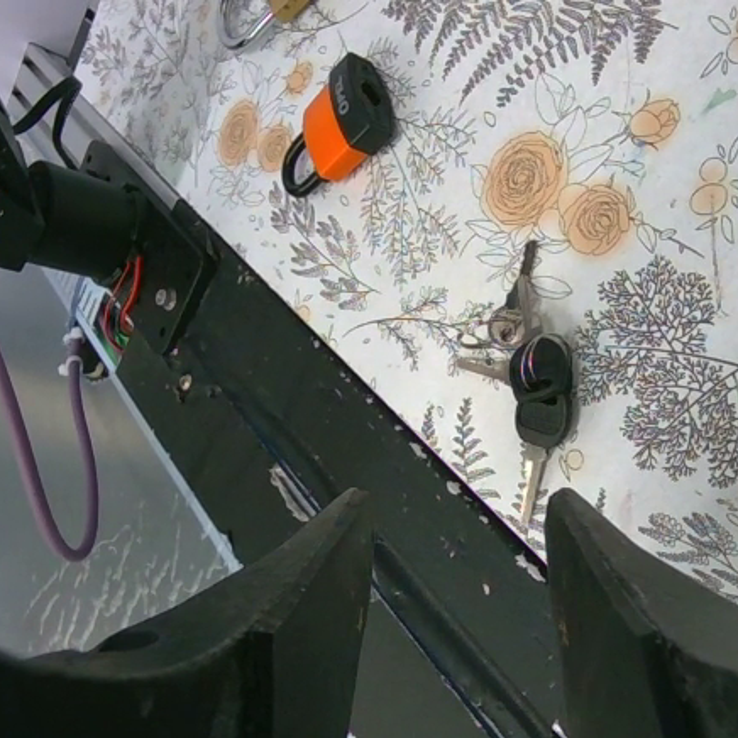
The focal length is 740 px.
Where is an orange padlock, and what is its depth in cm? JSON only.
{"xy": [347, 126], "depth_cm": 33.3}
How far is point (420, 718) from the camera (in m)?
0.300
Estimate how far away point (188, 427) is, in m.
0.421
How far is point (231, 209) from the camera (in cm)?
42.3
